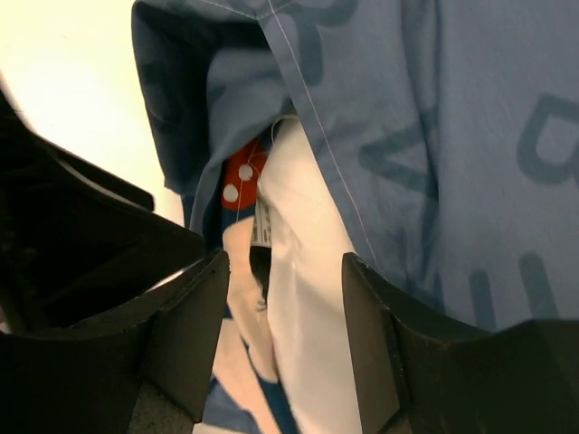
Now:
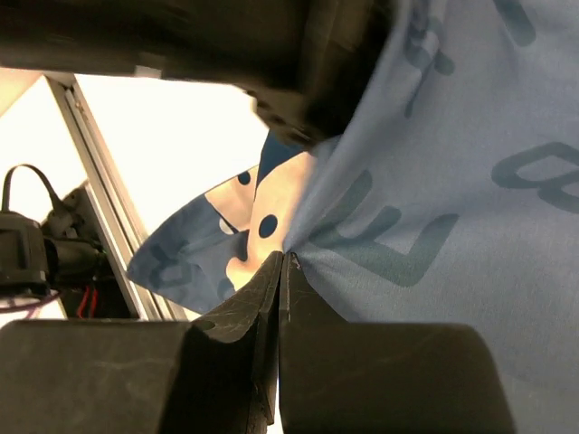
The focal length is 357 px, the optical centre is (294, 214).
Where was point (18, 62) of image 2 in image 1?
moved
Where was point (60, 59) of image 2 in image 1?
moved
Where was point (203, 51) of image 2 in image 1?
moved
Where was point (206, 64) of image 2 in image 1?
moved
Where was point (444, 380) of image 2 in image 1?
on the gripper
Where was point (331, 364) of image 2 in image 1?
on the gripper
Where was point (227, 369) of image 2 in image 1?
on the gripper
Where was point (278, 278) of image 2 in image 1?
on the gripper
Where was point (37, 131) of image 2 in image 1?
out of view
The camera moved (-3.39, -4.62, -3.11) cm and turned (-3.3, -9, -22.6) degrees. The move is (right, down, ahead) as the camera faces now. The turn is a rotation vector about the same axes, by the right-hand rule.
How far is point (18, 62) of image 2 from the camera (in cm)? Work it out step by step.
Match in image 1: it moved, so can't triangulate
Depth: about 10.7 cm
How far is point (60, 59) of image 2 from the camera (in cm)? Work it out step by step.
Match in image 1: it moved, so can't triangulate
Depth: about 10.9 cm
